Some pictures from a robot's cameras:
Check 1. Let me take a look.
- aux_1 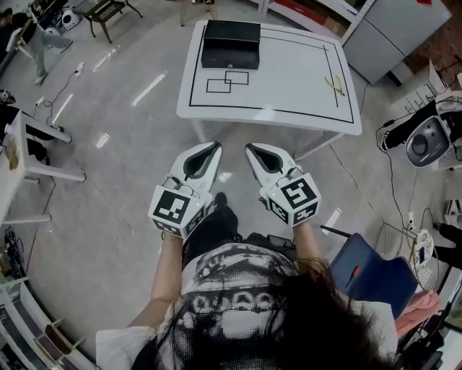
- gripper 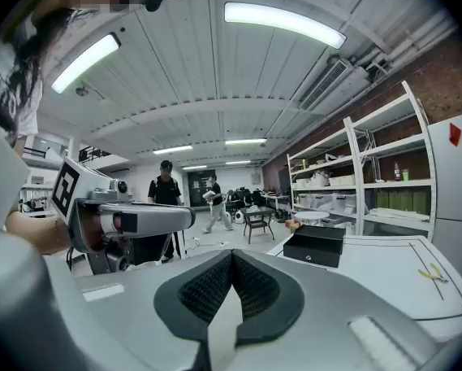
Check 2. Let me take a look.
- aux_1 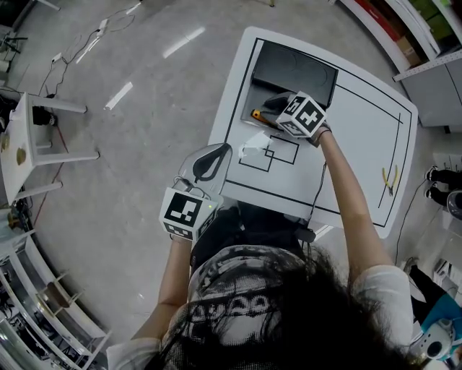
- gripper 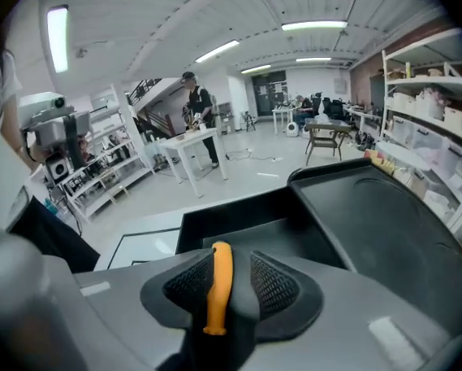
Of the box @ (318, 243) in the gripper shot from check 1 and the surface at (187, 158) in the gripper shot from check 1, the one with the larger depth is the surface at (187, 158) in the gripper shot from check 1.
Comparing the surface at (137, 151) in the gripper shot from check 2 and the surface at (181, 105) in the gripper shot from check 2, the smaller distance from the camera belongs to the surface at (137, 151) in the gripper shot from check 2.
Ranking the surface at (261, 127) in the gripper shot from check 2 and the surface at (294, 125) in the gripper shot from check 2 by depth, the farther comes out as the surface at (261, 127) in the gripper shot from check 2.
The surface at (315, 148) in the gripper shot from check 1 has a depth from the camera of 2.30 meters.
